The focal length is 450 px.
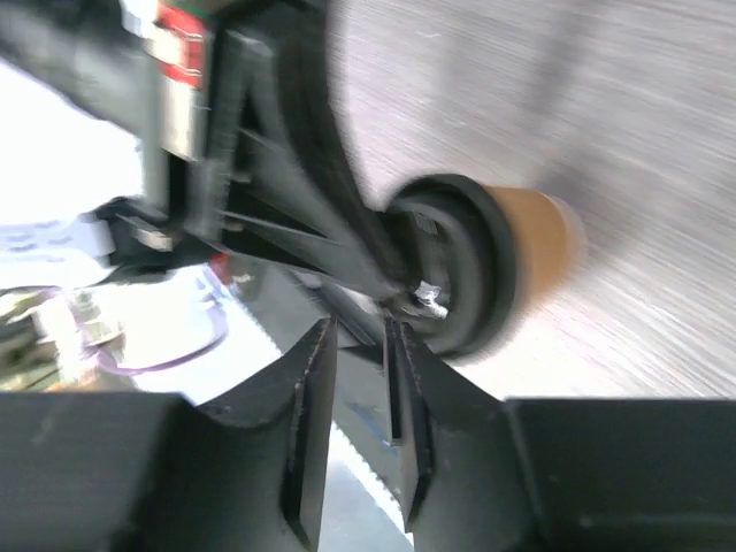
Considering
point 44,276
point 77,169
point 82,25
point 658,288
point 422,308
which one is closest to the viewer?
point 82,25

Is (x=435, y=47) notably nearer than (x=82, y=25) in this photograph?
No

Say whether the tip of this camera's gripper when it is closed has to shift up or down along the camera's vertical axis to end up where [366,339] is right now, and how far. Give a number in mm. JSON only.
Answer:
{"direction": "down", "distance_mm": 41}

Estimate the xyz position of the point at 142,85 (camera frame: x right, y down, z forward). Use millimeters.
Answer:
(-67, -56, 132)

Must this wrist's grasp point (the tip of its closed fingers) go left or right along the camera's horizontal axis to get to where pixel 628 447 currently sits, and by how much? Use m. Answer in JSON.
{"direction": "right", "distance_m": 0.021}

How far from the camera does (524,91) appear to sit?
256 millimetres

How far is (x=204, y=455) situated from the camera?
44mm

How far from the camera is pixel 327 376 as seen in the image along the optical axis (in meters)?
0.125

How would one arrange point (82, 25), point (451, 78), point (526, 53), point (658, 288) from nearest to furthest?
1. point (82, 25)
2. point (658, 288)
3. point (526, 53)
4. point (451, 78)

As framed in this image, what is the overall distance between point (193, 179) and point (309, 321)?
1.007 ft

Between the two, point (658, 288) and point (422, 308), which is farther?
point (658, 288)

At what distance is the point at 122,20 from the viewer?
140 millimetres

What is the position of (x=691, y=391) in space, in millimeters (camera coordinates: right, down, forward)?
(164, 59, 226)

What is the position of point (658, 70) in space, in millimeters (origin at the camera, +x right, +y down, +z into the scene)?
(136, -96, 209)

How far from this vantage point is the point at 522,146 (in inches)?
10.39

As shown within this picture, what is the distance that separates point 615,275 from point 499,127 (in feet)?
0.359

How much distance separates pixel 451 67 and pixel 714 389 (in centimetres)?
23.3

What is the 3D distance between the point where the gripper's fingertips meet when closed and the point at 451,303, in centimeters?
5.4

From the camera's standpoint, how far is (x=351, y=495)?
47.0cm

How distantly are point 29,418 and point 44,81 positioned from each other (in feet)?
0.557

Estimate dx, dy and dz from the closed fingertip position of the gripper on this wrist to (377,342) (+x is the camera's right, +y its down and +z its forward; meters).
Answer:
(0.010, 0.042, 0.257)

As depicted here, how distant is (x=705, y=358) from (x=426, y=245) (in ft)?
0.503

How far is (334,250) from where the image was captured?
19.1cm

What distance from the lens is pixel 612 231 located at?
238 mm

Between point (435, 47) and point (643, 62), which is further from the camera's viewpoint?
point (435, 47)

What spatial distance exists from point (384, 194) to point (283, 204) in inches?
7.18

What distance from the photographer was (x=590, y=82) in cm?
23.1
